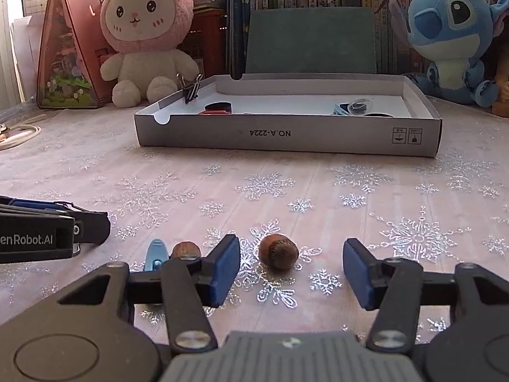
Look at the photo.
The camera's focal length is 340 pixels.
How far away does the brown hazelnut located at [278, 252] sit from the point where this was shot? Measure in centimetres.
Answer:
The brown hazelnut located at [278, 252] sits about 16.4 centimetres away.
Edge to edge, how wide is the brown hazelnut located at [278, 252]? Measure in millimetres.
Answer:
Something like 21 millimetres.
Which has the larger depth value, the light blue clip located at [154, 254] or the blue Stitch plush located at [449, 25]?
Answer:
It would be the blue Stitch plush.
